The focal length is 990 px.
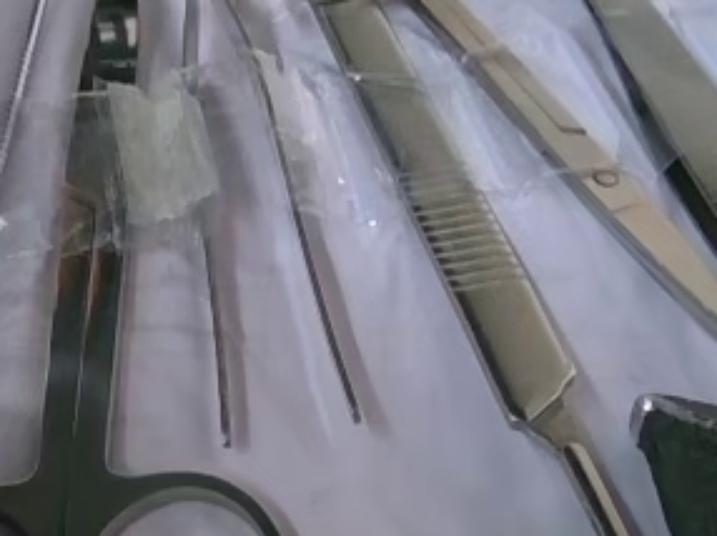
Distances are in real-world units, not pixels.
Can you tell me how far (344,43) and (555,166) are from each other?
0.141ft

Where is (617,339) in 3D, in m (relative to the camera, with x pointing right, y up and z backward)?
(0.030, -0.009, -0.122)

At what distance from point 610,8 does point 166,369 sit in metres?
0.103

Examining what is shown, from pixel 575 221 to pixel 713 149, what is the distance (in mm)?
25

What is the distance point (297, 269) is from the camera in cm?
12.7

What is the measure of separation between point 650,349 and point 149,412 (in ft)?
0.194

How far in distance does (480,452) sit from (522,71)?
73mm

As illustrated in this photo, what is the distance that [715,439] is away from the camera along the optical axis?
0.094 meters

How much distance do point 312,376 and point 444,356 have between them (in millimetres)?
16

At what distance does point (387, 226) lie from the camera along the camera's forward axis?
0.134 meters

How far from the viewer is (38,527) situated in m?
0.097

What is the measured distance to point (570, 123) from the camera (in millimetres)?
152

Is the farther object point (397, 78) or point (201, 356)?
point (397, 78)

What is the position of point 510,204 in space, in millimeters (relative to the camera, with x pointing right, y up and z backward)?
(20, 8, -138)

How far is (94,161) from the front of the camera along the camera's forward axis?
138 mm

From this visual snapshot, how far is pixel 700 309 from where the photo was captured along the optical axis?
0.414 feet

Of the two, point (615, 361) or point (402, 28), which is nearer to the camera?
point (615, 361)

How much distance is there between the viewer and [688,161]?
0.144 meters

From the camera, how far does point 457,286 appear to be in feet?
0.416

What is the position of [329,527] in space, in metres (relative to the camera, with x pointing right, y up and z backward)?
(-0.003, -0.027, -0.103)
